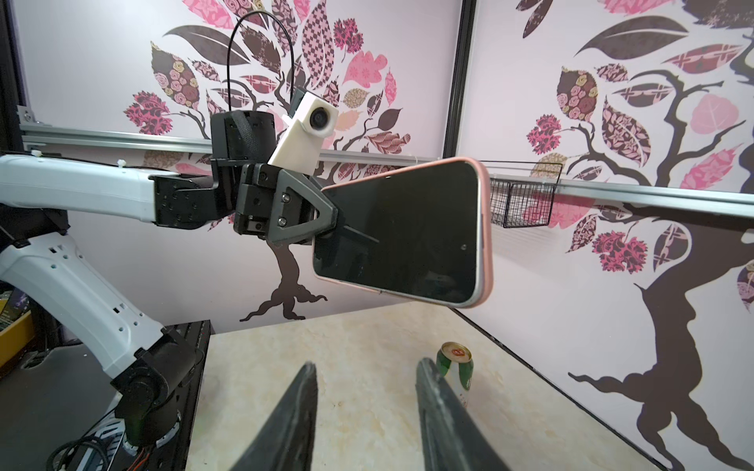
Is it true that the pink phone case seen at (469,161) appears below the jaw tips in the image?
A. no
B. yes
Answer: A. no
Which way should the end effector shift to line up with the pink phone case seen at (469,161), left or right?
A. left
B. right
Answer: B. right
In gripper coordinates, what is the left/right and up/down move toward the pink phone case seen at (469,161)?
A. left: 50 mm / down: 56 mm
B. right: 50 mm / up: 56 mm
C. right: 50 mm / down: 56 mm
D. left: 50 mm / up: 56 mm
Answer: B. right: 50 mm / up: 56 mm
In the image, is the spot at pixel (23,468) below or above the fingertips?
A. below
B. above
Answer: A. below
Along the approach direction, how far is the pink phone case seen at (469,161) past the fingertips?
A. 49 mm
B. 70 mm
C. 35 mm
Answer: B. 70 mm
